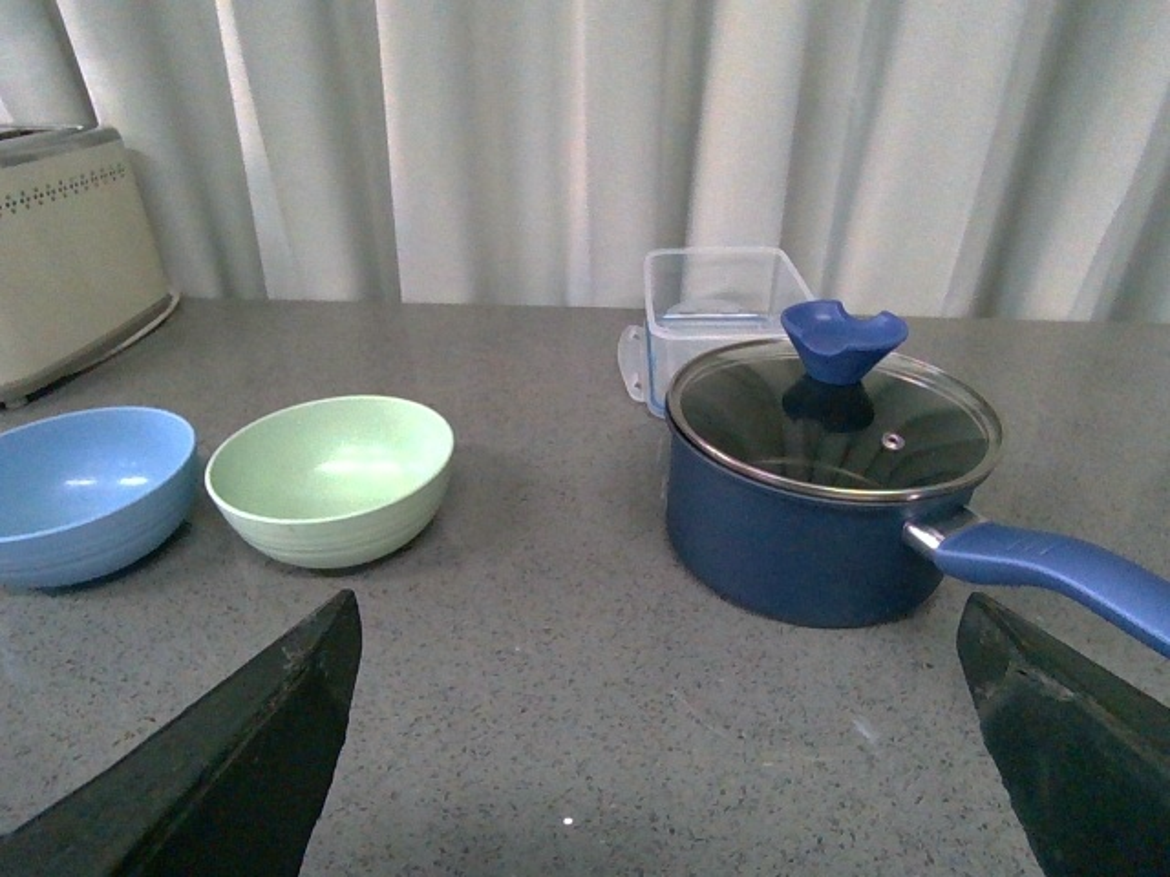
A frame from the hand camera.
The true width of the green bowl located at (331, 483) is 12.5 centimeters.
